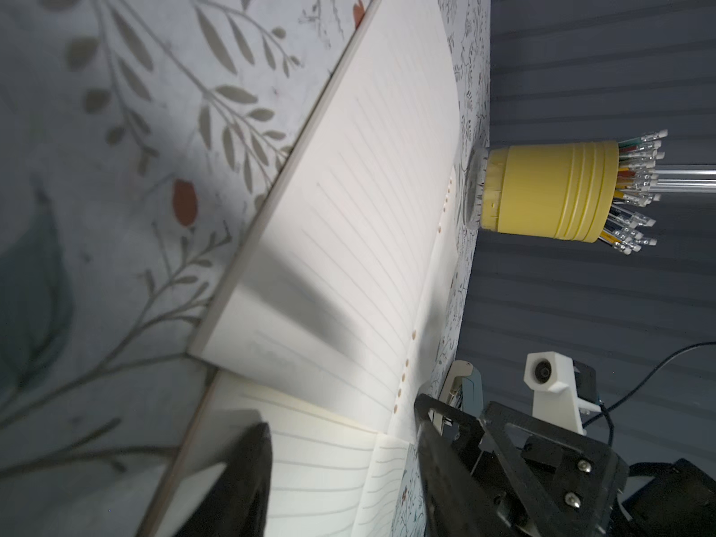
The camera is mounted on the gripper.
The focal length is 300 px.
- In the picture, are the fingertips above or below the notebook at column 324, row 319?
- Below
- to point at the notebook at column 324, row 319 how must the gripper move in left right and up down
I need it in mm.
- Left 7 mm, then up 19 mm
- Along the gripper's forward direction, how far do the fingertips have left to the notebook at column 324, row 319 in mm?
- Approx. 33 mm
